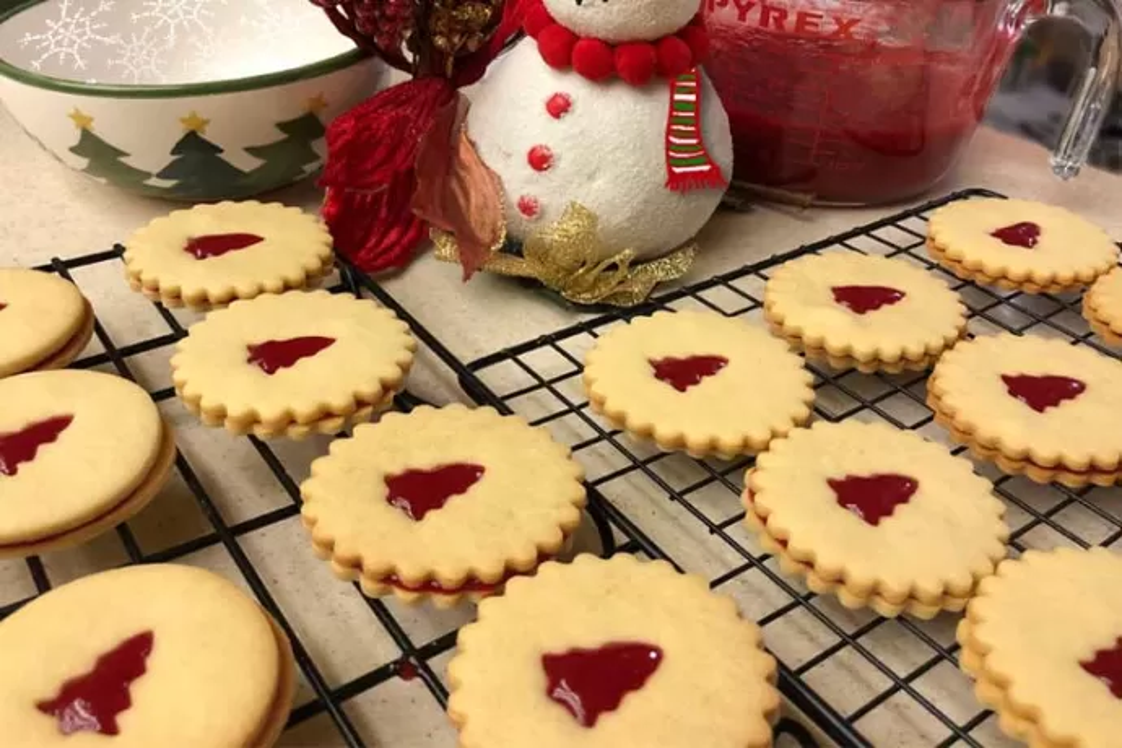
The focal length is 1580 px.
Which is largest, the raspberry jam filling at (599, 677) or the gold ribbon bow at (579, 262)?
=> The gold ribbon bow is physically larger.
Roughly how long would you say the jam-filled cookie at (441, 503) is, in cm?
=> I'd put the jam-filled cookie at (441, 503) at 6.6 cm.
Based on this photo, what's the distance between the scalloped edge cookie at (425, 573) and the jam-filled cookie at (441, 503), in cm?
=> About 2.5 cm apart.
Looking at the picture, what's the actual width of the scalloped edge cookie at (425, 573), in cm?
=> Roughly 6.4 cm.
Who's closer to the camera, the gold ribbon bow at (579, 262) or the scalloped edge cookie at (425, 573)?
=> Pretty sure it's the scalloped edge cookie.
